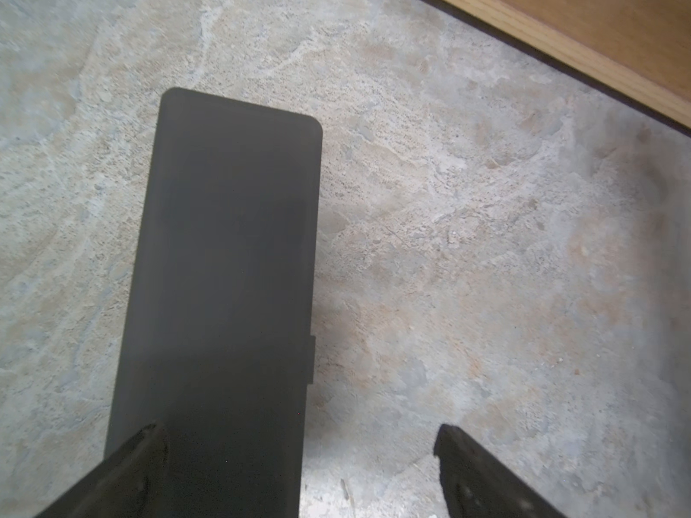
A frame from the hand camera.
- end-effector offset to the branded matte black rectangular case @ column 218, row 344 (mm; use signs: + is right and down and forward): -32, -17, 22
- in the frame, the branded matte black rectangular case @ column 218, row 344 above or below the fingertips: above
